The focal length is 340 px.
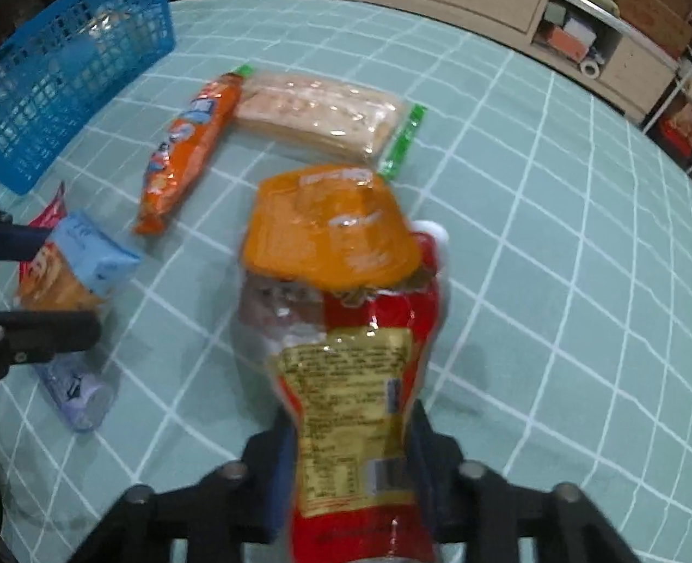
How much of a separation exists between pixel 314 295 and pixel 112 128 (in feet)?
0.74

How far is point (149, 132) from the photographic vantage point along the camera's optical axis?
0.606 ft

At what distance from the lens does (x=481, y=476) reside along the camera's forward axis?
0.07m

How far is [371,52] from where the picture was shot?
0.713 ft

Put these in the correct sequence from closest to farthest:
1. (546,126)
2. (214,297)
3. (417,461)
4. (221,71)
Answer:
1. (417,461)
2. (214,297)
3. (546,126)
4. (221,71)

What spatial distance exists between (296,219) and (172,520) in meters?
0.10

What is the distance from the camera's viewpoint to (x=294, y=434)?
0.10 meters

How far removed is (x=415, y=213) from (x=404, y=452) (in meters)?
0.11

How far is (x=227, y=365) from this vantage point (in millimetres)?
125

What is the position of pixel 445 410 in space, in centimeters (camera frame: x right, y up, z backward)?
(3.9, -4.9, -11.9)

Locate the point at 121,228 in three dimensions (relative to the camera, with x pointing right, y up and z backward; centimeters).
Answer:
(-12.4, 3.3, -15.3)

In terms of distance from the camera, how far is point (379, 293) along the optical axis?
0.11 metres

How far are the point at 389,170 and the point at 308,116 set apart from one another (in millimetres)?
54

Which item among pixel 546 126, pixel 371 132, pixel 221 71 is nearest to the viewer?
pixel 371 132

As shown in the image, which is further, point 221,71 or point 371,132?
point 221,71

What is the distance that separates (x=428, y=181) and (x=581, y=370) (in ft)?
0.40

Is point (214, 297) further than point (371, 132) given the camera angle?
No

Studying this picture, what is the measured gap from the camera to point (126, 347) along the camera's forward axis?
0.418 ft

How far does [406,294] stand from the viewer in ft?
0.38

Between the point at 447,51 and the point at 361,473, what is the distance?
0.984ft

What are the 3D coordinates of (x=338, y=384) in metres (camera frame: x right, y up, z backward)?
(-0.003, -0.033, -0.105)

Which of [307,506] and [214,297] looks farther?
[214,297]

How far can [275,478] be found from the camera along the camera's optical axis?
0.07m
